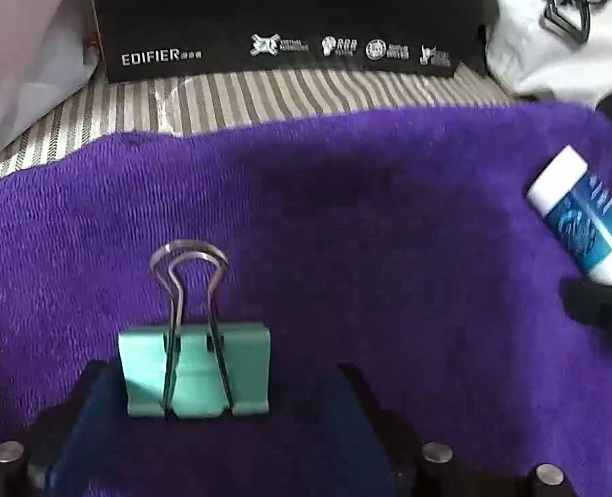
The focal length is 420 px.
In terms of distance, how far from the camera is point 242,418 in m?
0.114

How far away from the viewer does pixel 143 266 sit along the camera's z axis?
12.7cm

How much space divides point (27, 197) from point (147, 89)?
0.105m

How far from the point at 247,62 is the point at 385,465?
0.630 feet

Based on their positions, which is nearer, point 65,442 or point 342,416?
point 65,442

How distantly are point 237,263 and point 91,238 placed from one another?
49 mm

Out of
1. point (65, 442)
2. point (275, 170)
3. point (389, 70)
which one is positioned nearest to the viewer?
point (65, 442)

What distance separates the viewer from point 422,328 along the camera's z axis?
0.465 ft

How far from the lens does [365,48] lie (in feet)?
0.686

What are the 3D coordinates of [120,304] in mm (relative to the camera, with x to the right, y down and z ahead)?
(-58, 18, 120)

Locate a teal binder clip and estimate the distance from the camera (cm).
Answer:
(196, 370), 10.5 cm

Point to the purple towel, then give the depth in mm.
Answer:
(364, 228), 157 mm

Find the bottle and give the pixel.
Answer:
[590, 225]

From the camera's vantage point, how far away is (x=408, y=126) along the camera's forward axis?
0.152 meters

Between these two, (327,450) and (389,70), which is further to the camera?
(389,70)

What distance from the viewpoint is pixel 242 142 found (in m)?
0.128

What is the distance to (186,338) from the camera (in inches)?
4.04

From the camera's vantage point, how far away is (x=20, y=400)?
9.6 centimetres

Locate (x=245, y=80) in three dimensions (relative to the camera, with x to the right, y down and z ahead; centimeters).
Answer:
(-2.8, -8.7, 20.1)
